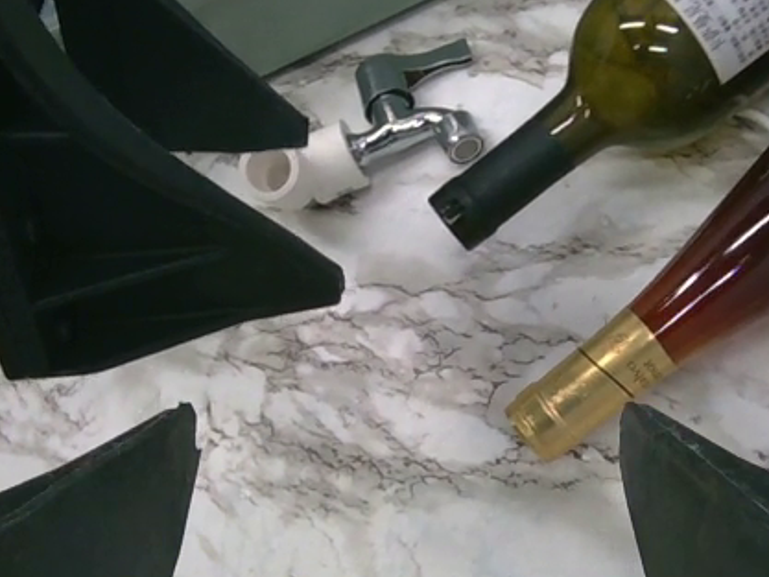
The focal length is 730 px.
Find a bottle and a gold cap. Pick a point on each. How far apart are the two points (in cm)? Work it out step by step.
Bottle: at (709, 15), depth ≈ 26.1 cm
Gold cap: at (561, 408), depth ≈ 27.0 cm
Difference in the image plane ≈ 15.3 cm
Depth difference = 27.0 - 26.1 = 0.9 cm
Straight-line distance = sqrt(difference in the image plane^2 + depth difference^2) = sqrt(15.3^2 + 0.9^2) = 15.3 cm
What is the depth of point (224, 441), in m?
0.389
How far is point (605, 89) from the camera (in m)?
0.285
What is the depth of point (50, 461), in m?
0.441
